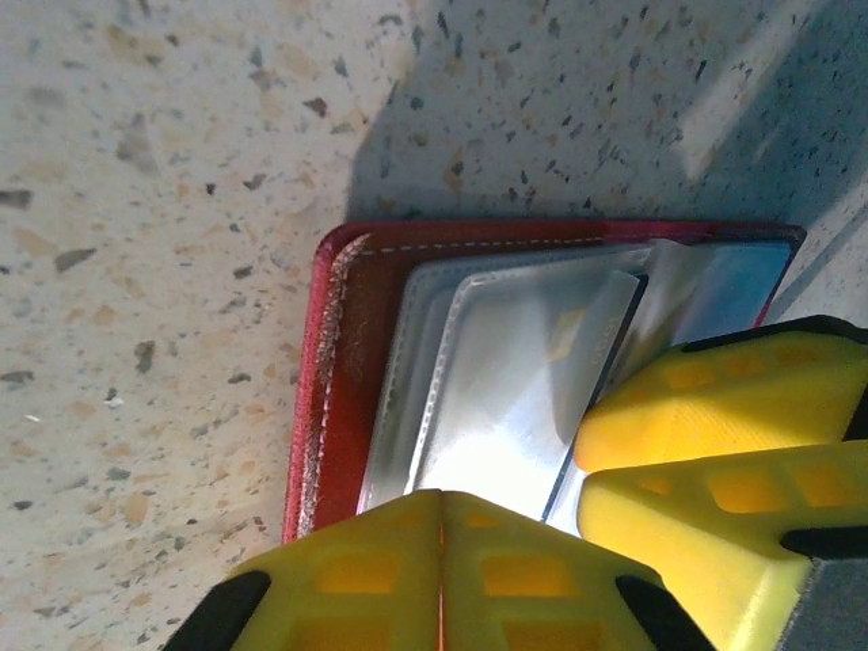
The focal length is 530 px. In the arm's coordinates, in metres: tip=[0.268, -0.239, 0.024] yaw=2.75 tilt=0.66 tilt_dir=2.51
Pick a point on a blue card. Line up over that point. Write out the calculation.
Blue card: pixel (733, 285)
Going straight down, the gripper lands at: (416, 490)
Error right in the picture ≈ 0.104 m
Error up in the picture ≈ 0.007 m
Picture right, in the arm's axes = (cos(yaw), sin(yaw)) = (cos(2.75), sin(2.75)) = (-0.924, 0.382)
Picture up, in the arm's axes = (-sin(yaw), cos(yaw)) = (-0.382, -0.924)
Move = error right × picture right + error up × picture up = 0.104 × (-0.924, 0.382) + 0.007 × (-0.382, -0.924) = (-0.099, 0.033) m
Target = tip + move = (0.268, -0.239) + (-0.099, 0.033) = (0.169, -0.206) m
Length of the move = √((-0.099)² + 0.033²) = 0.104 m
Lined up already (within 0.02 m)? 0.104 ≥ 0.02, so no
